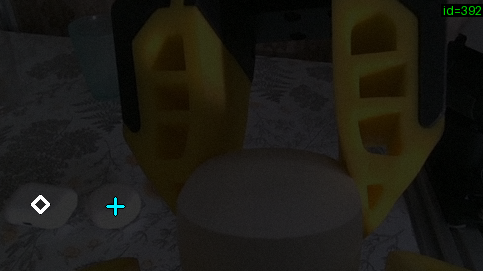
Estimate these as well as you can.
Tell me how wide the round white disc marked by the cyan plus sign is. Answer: 1.9 inches wide.
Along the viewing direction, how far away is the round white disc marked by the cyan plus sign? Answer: The camera is 13.6 inches from the round white disc marked by the cyan plus sign.
